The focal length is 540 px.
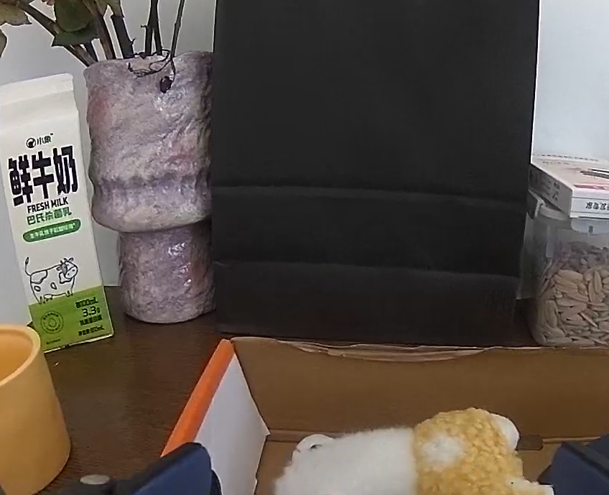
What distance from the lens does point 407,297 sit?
43.2 cm

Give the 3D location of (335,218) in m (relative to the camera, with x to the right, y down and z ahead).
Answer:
(0.024, -0.024, 0.430)

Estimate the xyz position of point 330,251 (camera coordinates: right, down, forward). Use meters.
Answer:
(0.021, 0.003, 0.437)

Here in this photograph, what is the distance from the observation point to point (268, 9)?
0.397 metres

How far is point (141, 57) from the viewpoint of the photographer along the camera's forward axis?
40.5 cm

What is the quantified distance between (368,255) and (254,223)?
0.320ft

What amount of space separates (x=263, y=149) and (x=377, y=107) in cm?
9.5

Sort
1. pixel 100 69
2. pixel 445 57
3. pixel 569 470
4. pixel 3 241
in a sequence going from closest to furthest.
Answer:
pixel 569 470 → pixel 445 57 → pixel 100 69 → pixel 3 241

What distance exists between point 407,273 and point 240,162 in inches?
6.41

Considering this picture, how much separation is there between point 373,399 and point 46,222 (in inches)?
11.96

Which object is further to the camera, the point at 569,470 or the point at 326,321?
the point at 326,321

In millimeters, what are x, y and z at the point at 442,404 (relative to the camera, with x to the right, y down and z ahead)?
(79, 91, 293)

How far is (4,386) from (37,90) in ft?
0.876

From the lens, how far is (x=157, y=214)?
1.450ft

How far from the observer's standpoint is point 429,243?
41.9 cm

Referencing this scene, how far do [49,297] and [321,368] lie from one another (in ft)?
0.884

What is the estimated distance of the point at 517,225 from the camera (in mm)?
395

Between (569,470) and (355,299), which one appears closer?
(569,470)

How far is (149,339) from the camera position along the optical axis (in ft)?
1.516

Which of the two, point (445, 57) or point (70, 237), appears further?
point (70, 237)

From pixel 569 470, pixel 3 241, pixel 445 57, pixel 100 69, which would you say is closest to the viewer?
pixel 569 470

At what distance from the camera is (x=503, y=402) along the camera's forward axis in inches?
11.36

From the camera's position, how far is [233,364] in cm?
29.4
